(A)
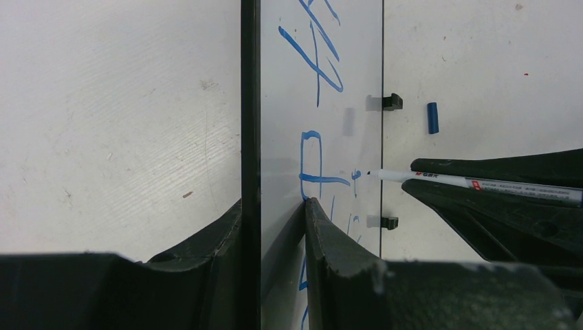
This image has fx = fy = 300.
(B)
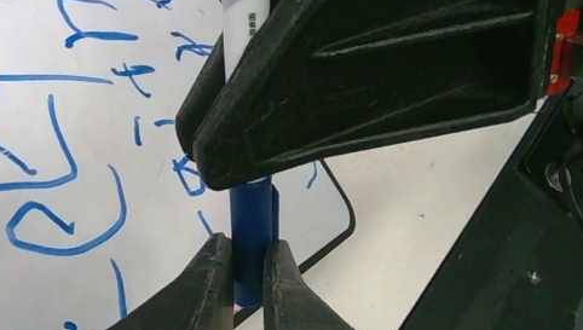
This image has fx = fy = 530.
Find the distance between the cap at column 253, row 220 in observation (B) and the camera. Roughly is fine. Close to 13cm.
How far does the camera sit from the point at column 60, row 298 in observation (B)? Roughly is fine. Around 20cm.
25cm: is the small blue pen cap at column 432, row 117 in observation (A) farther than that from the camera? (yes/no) Yes
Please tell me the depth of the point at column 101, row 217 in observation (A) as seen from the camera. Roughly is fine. The depth is 33cm.
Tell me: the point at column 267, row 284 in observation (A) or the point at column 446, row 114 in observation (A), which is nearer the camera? The point at column 267, row 284 in observation (A) is nearer.
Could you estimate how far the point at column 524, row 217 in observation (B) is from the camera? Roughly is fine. Estimated at 49cm.
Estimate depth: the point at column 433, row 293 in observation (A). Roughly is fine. Its depth is about 3cm.
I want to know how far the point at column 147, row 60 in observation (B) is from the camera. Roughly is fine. I'd say 31cm.
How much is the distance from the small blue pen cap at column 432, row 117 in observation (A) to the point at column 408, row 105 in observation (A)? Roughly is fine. Around 4cm.
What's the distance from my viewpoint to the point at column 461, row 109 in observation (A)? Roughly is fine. Roughly 41cm from the viewpoint.
